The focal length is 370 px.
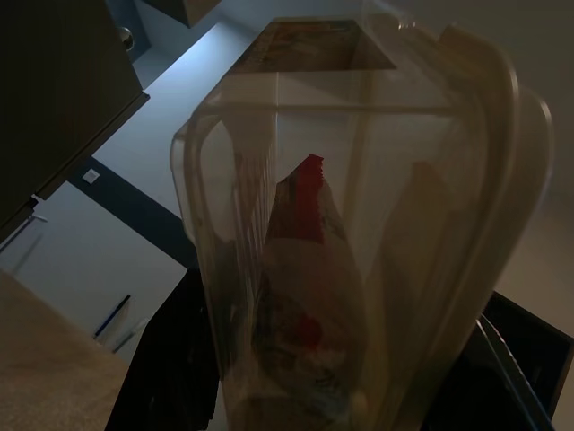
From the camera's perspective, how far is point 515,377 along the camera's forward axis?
61 millimetres

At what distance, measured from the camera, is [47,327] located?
88.7cm

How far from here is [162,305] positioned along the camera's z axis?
0.229 feet

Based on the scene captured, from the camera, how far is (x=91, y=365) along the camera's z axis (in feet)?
2.884

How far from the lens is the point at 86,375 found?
856 mm

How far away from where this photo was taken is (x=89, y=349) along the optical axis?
89.8cm

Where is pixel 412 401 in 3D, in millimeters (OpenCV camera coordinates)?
(22, 35, 67)

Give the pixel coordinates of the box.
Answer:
(359,225)

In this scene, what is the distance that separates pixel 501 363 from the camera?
0.062m

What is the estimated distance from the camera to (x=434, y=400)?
0.067 m
